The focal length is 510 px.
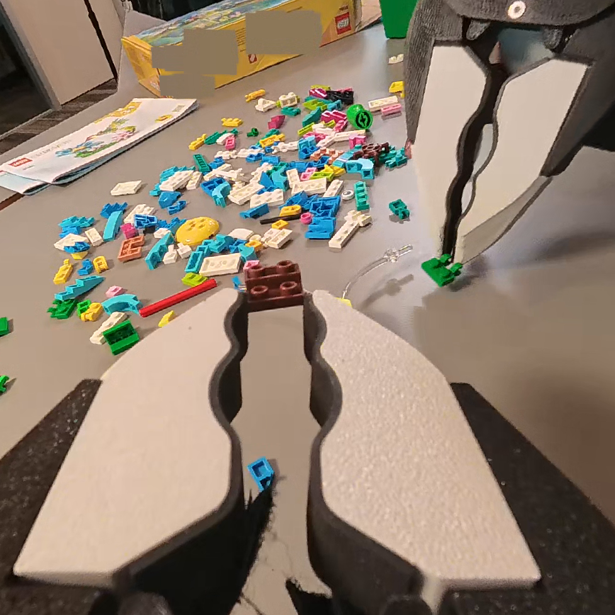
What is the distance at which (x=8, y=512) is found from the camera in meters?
0.07

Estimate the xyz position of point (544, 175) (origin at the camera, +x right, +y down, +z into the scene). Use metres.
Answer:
(0.095, -0.052, 0.217)

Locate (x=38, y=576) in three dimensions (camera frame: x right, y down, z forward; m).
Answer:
(-0.034, 0.033, 0.059)

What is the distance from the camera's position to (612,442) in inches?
7.00

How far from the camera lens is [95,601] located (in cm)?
5.7

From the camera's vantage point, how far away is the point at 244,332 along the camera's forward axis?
0.12 meters

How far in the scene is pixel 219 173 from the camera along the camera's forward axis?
1.350ft

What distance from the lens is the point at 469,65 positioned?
0.733 feet

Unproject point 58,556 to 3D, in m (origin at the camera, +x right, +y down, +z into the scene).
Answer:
(-0.032, 0.032, 0.061)

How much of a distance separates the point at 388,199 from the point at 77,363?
21.4 cm

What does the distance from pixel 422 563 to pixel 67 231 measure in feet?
1.31

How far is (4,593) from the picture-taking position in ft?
0.18

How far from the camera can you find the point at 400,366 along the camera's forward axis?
100mm

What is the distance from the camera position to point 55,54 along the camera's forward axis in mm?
3830
